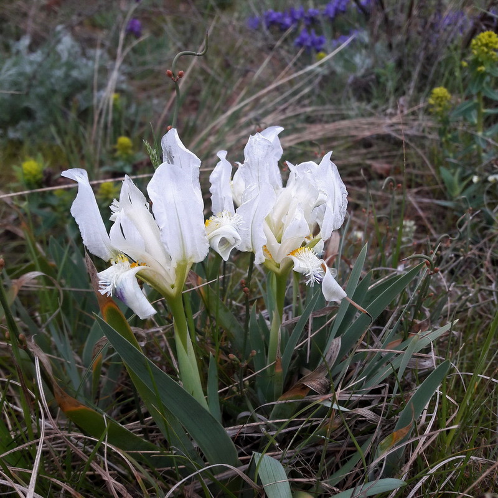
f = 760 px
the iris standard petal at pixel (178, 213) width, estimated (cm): 2.3
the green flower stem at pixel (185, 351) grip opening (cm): 0.9
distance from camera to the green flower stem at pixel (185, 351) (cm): 39.5
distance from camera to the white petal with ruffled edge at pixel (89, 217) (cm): 36.6
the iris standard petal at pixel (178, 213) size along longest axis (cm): 4.9
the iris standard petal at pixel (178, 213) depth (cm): 35.9
